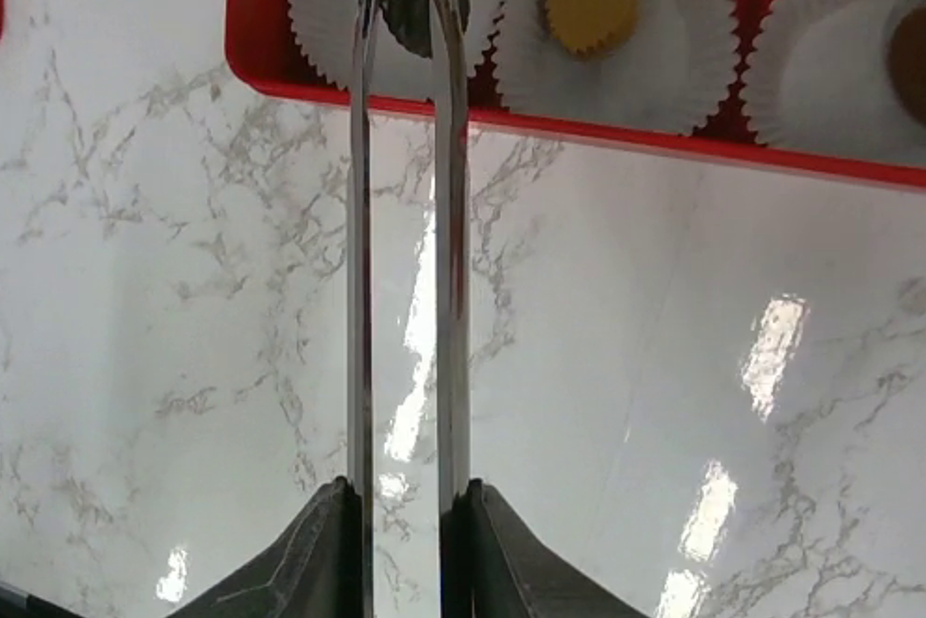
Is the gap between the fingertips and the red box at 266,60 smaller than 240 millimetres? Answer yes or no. yes
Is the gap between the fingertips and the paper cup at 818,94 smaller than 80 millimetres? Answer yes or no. no
